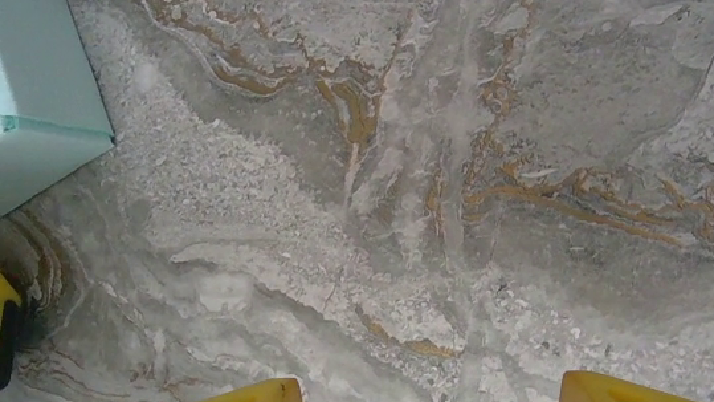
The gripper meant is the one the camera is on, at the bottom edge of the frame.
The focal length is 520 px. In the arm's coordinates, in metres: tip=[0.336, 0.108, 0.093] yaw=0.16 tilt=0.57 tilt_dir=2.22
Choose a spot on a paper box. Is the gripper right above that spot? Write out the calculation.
Paper box: pixel (40, 85)
Spot straight below the gripper: (499, 325)
Error right in the picture ≈ -0.159 m
Error up in the picture ≈ 0.086 m
Picture right, in the arm's axes = (cos(yaw), sin(yaw)) = (cos(0.16), sin(0.16)) = (0.987, 0.159)
Picture up, in the arm's axes = (-sin(yaw), cos(yaw)) = (-0.159, 0.987)
Move = error right · picture right + error up · picture up = -0.159 · (0.987, 0.159) + 0.086 · (-0.159, 0.987) = (-0.171, 0.060) m
New position = tip + move = (0.336, 0.108) + (-0.171, 0.060) = (0.165, 0.168) m
Distance to move = √((-0.171)² + 0.060²) = 0.181 m
Lined up (within 0.02 m)? 0.181 ≥ 0.02, so no
